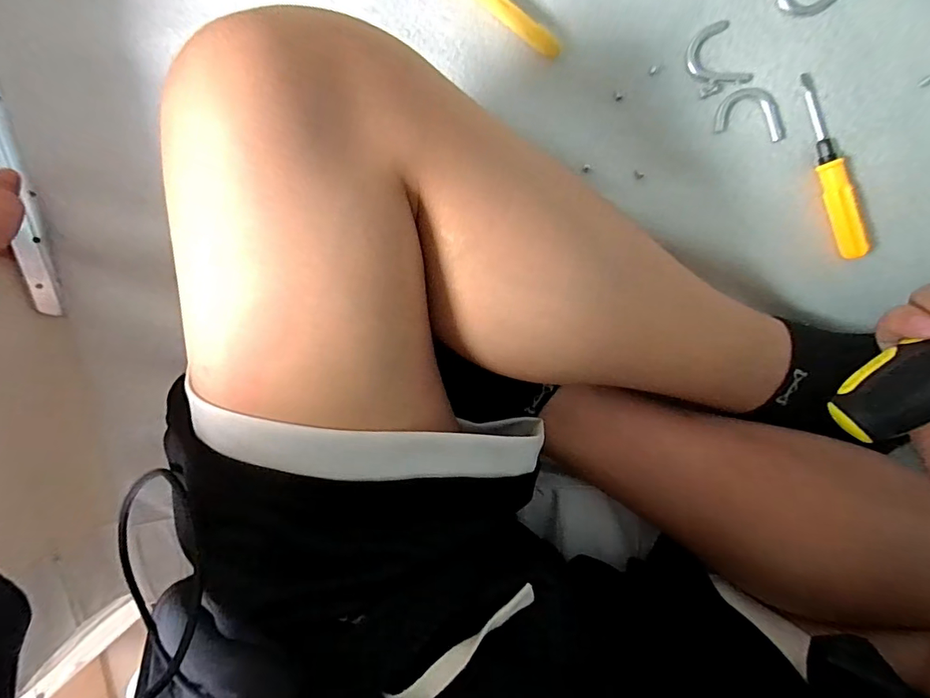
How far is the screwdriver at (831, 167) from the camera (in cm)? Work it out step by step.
Edge pixels: (804, 73), (858, 259)
Real size across the view ≈ 13.3 cm
Size in pixels = √((858 - 804)² + (259 - 73)²) = 194 px
Focal length ≈ 460 px
Distance from the camera = focal length · real size / size in pixels = 460 · 13.3 / 194 = 31.5 cm
